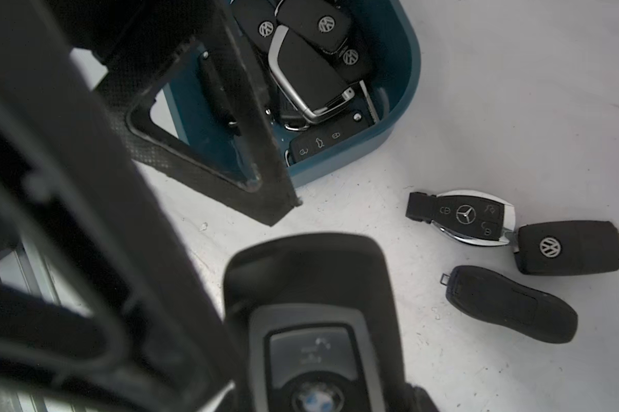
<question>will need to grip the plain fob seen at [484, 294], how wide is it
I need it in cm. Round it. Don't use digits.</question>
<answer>Three centimetres</answer>
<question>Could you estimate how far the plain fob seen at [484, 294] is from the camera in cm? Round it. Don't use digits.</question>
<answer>Twenty-four centimetres</answer>
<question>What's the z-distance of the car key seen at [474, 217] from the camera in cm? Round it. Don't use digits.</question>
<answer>Twenty-five centimetres</answer>
